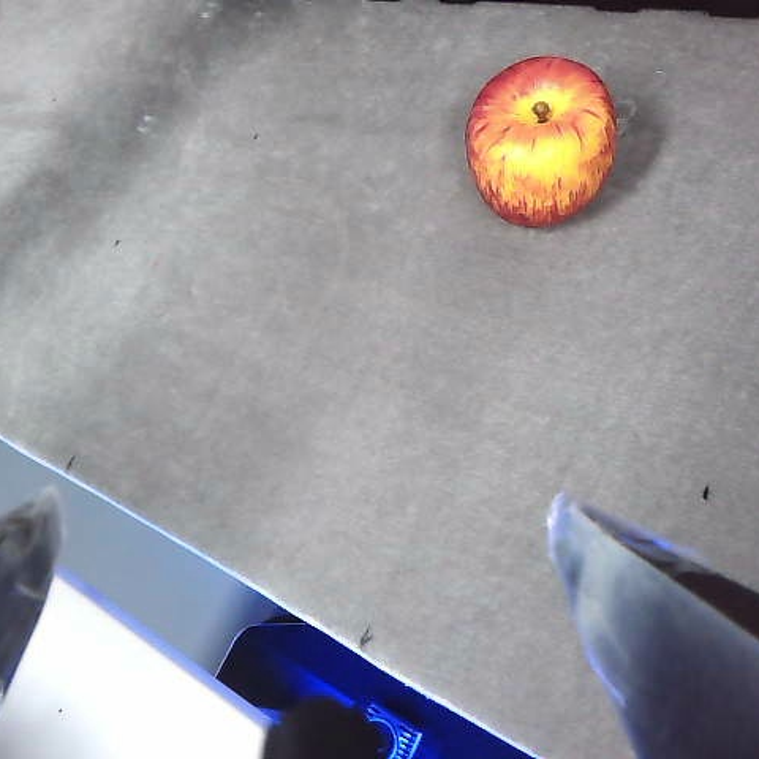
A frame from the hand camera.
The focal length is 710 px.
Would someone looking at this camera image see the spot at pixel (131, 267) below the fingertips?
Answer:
No.
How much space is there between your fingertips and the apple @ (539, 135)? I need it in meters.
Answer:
Estimated at 0.255 m.
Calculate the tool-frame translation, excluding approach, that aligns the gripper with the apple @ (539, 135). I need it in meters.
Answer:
Move the gripper 0.104 m right and 0.057 m up.
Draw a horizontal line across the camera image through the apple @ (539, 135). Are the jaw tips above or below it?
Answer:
The jaw tips appear below the apple @ (539, 135) in the camera image.
